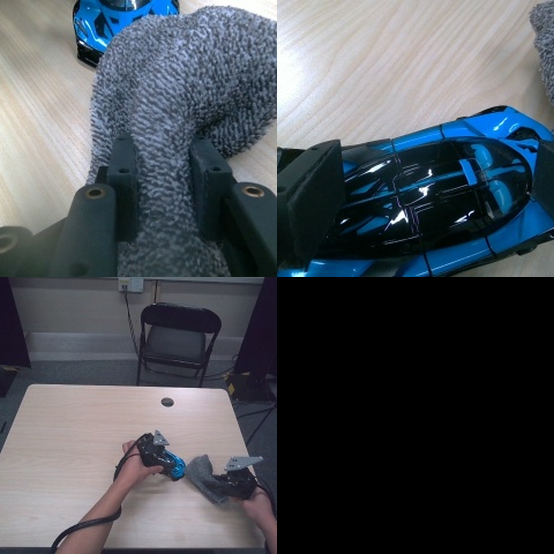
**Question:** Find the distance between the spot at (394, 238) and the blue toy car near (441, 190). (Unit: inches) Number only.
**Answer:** 0.9

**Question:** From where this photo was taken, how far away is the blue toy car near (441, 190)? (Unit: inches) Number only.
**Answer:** 3.5

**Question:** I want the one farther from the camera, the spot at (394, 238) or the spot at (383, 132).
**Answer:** spot at (383, 132)

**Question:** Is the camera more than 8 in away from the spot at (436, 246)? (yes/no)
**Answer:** No

